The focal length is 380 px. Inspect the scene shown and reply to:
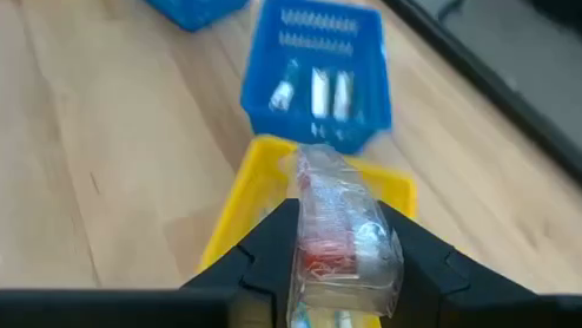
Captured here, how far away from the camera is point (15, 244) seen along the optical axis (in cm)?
26.1

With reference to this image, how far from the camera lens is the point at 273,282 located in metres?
0.064

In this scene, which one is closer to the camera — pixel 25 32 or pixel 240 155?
pixel 240 155

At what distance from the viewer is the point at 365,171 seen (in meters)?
0.258

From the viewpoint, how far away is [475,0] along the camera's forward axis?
214.7 cm

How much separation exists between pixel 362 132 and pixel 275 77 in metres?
0.115

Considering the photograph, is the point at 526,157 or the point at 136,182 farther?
the point at 526,157

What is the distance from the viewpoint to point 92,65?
35.8 centimetres

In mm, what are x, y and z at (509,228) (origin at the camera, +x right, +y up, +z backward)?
(182, -53, -313)

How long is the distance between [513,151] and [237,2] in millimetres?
324

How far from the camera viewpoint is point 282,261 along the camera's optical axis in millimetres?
70

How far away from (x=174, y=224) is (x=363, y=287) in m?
0.228

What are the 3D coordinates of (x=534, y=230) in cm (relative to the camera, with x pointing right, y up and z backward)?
(20.4, -5.6, -31.4)

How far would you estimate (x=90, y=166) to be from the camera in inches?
11.78

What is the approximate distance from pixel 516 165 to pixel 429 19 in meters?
0.201

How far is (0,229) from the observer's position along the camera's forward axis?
26.5 cm

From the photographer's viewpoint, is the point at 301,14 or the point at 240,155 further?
the point at 301,14

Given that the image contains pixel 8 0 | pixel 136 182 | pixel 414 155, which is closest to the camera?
pixel 136 182

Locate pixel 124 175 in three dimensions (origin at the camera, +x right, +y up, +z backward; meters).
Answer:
(-0.128, -0.008, -0.299)

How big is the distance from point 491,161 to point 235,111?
0.243m

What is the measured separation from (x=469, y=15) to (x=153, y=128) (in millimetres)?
2204

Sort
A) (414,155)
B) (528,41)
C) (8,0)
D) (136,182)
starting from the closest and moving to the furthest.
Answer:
(136,182) → (414,155) → (8,0) → (528,41)

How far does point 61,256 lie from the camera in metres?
0.260
